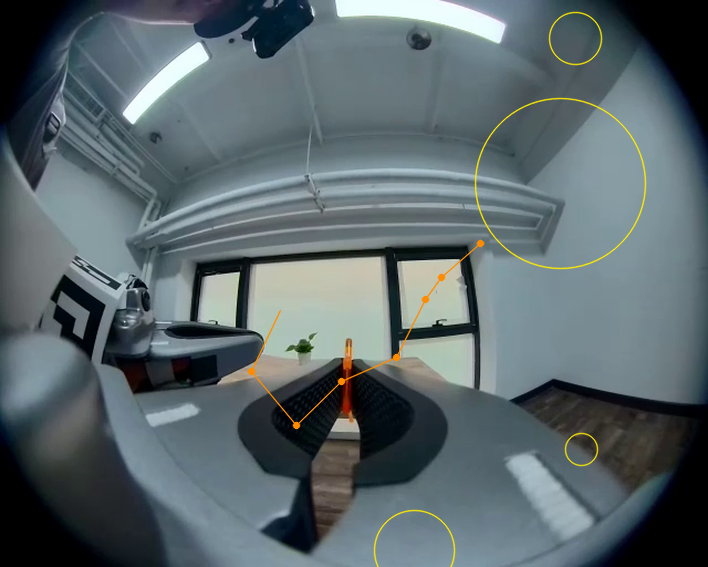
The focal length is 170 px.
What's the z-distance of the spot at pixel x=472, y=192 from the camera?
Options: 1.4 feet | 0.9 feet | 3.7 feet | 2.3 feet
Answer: 3.7 feet
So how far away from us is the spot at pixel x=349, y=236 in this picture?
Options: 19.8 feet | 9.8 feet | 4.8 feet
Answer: 4.8 feet
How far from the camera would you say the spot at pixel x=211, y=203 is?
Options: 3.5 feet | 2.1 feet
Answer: 3.5 feet
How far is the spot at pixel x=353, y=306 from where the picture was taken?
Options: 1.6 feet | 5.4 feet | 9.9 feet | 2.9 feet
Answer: 5.4 feet
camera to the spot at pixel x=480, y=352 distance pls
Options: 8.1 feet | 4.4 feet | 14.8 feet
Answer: 4.4 feet
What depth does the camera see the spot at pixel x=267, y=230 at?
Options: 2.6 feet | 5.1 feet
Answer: 5.1 feet
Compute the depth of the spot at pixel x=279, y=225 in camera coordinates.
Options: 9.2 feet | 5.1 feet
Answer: 5.1 feet
